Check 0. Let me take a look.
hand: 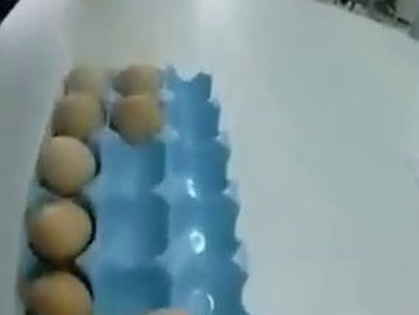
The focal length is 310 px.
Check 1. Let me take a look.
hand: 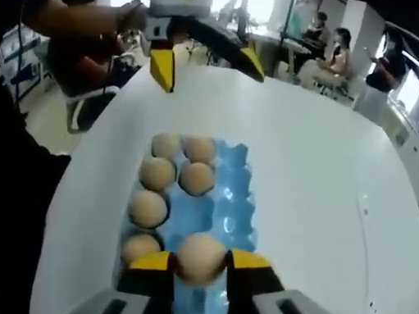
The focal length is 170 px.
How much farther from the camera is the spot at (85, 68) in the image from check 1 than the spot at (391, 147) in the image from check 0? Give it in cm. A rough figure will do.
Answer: 17 centimetres
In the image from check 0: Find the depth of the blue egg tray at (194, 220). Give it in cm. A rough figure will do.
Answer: ~21 centimetres
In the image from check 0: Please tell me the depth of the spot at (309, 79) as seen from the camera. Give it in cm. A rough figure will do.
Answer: ~39 centimetres
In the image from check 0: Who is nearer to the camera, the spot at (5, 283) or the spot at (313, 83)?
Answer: the spot at (5, 283)
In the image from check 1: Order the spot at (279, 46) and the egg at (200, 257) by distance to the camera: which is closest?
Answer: the egg at (200, 257)
